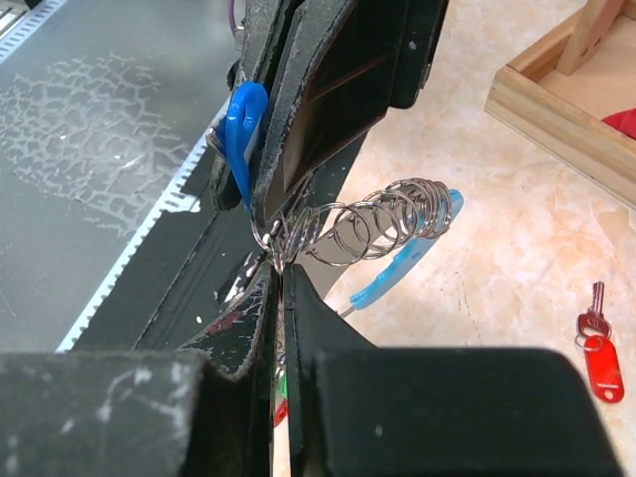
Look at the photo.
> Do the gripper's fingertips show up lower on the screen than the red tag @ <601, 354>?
no
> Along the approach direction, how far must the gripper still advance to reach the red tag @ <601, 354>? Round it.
2 inches
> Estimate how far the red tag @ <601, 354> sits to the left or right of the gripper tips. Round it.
right 9 inches
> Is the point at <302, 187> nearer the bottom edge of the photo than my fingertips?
no
